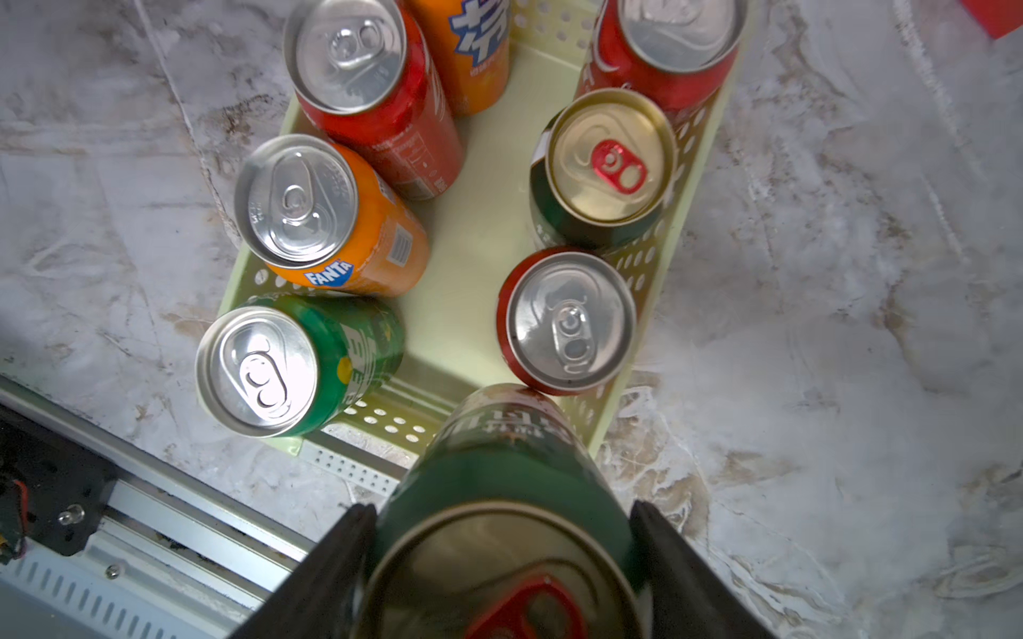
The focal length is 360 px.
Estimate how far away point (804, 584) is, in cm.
26.5
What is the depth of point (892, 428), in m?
0.262
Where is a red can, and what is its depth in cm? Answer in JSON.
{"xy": [569, 320], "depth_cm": 15.2}
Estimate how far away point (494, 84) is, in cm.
23.9
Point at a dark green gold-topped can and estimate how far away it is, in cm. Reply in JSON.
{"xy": [608, 165], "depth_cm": 15.0}
